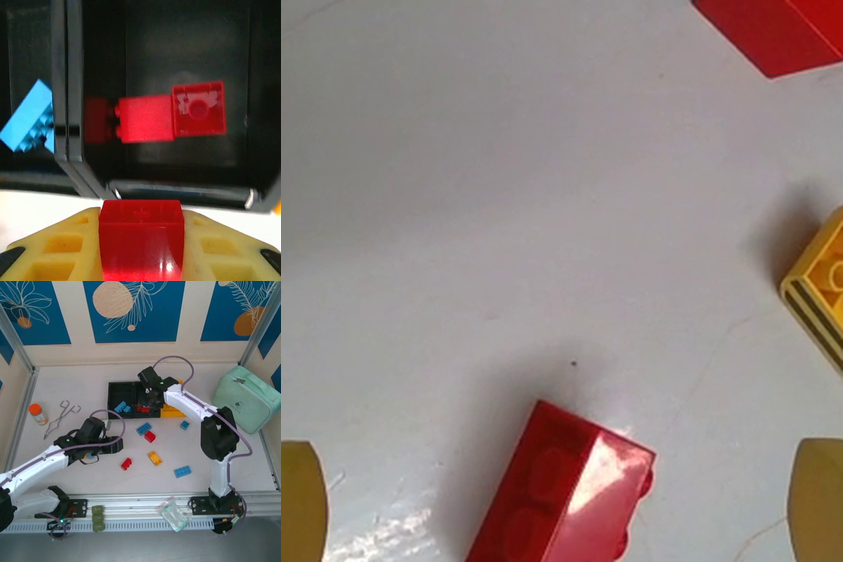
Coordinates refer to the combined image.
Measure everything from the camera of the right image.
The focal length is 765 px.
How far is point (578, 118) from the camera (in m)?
0.216
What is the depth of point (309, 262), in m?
0.181
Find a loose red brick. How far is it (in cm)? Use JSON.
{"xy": [558, 518], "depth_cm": 17.5}
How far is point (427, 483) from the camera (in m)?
0.192
